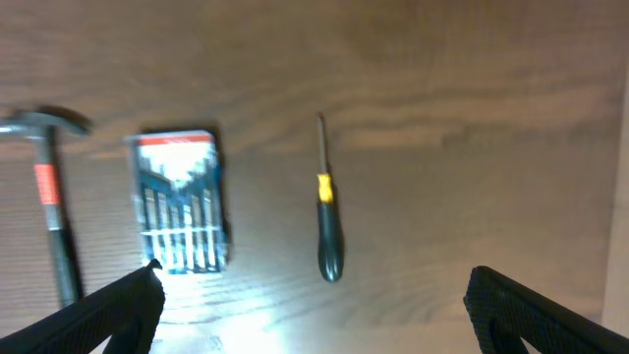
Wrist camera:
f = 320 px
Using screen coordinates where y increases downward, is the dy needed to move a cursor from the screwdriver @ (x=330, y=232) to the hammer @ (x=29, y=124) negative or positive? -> negative
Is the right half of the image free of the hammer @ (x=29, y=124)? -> yes
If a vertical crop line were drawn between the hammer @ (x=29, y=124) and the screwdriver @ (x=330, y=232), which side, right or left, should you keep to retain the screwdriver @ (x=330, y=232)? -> right
